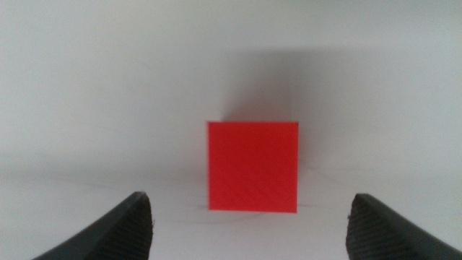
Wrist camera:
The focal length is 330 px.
How far am I from the red cube, measured at the fingertips in centimeters? A rough figure will do. Number only.
6
